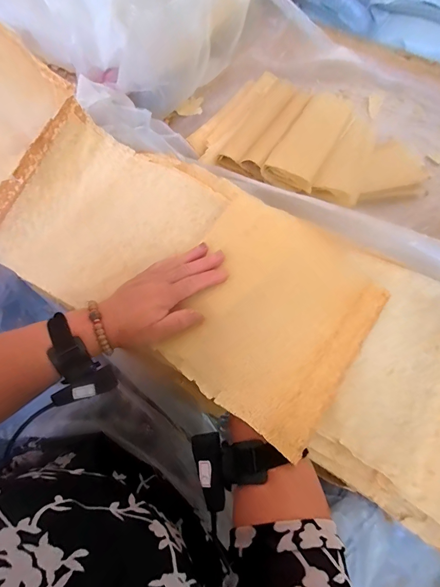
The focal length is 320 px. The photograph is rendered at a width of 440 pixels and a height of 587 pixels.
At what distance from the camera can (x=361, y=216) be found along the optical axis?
1.515 feet

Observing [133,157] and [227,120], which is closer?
[133,157]

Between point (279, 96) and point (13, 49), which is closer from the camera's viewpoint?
point (13, 49)

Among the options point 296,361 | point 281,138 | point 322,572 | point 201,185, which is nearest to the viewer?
point 322,572

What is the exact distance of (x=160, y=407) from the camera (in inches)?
20.22

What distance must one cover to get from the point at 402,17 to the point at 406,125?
33.13 inches

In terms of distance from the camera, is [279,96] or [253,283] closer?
[253,283]

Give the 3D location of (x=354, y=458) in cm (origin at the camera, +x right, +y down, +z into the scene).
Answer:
(15.6, 19.1, 36.9)

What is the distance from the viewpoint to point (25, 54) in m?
0.535

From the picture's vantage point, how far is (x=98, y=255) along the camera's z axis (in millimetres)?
453

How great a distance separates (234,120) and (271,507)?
0.719 metres

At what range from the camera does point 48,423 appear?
49.8 cm

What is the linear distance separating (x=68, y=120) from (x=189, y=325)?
0.371 meters

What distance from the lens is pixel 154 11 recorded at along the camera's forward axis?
1.746ft

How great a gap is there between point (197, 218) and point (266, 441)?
318mm

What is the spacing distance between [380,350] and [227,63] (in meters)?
0.733

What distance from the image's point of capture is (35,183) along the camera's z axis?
0.496m

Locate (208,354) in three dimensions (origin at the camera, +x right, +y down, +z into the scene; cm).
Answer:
(-1.2, 6.8, 35.7)

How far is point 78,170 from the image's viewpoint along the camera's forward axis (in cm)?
52.1

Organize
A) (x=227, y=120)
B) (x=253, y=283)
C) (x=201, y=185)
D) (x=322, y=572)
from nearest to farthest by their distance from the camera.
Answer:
(x=322, y=572), (x=253, y=283), (x=201, y=185), (x=227, y=120)

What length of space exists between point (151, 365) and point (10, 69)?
55.5cm

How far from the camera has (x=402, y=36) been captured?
4.084 feet

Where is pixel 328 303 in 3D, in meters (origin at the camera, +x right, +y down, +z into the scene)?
(0.137, 0.013, 0.402)
